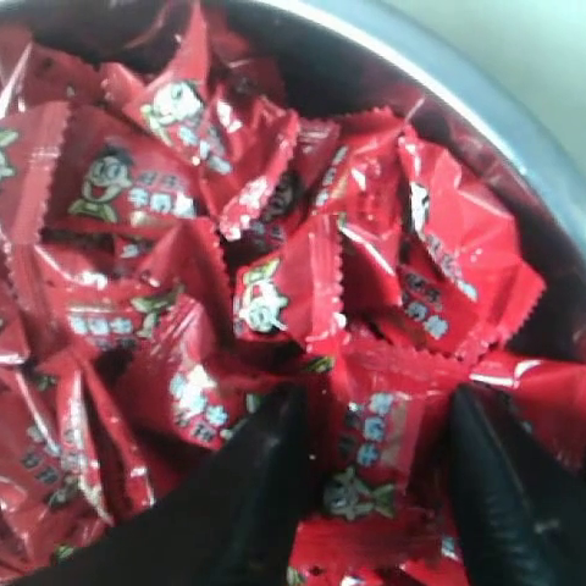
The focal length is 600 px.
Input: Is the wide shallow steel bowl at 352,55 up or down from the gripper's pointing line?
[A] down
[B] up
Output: B
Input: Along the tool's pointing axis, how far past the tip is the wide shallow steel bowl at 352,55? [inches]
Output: 0.7 inches
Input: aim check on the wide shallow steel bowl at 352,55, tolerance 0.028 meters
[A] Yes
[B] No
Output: B
